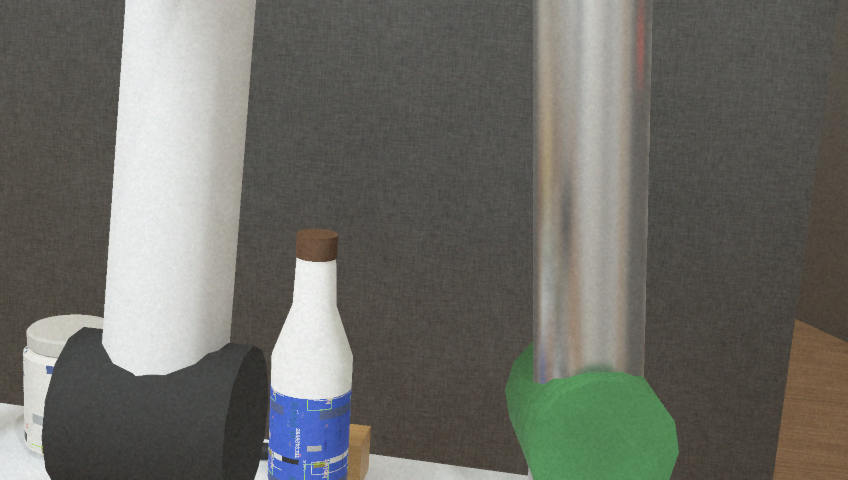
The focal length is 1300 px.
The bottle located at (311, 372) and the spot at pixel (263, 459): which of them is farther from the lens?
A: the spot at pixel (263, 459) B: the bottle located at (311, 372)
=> A
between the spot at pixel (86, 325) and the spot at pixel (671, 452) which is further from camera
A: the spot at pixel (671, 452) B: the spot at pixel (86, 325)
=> B
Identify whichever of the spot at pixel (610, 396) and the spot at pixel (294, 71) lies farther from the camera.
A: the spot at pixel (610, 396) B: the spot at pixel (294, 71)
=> B
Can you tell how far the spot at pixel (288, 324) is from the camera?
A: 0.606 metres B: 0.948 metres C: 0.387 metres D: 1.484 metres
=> B
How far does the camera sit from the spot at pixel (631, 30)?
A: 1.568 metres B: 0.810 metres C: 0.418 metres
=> B
